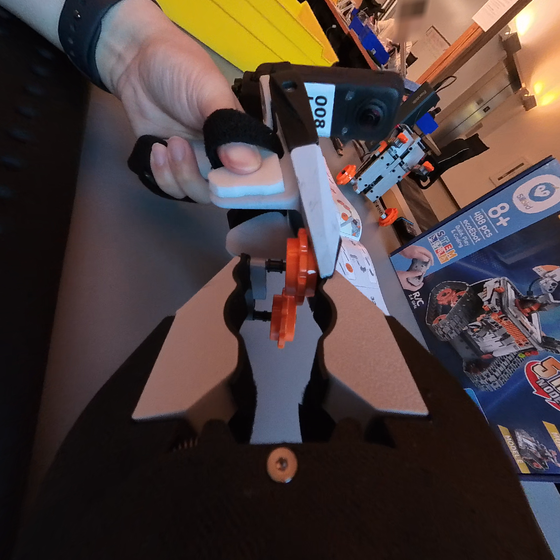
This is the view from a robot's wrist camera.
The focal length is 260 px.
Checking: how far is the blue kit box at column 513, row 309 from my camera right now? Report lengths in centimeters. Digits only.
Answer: 30.3
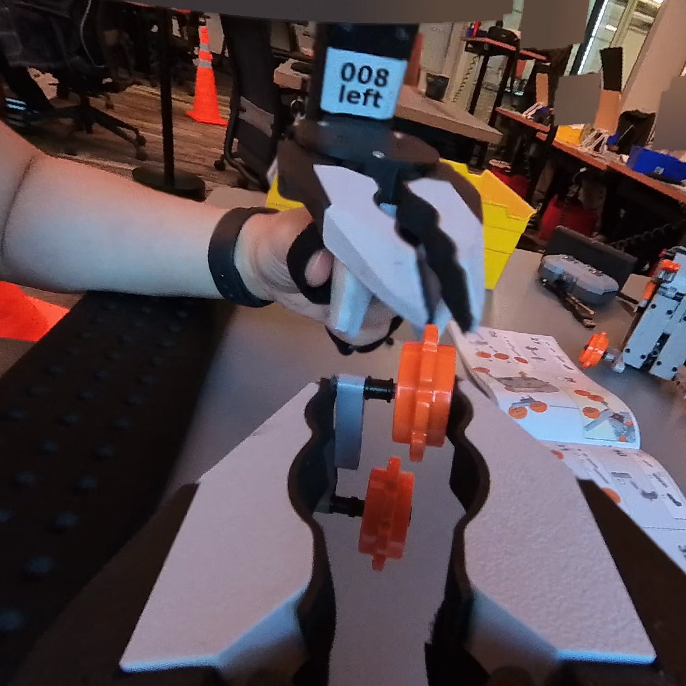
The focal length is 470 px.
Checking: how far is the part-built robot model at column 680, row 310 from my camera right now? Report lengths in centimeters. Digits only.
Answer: 43.1
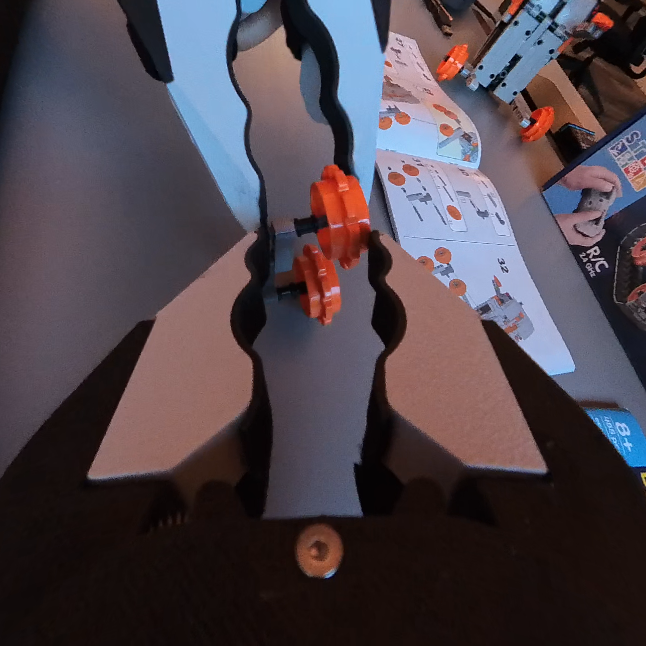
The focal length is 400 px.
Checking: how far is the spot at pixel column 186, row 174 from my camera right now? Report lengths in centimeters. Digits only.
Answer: 21.0
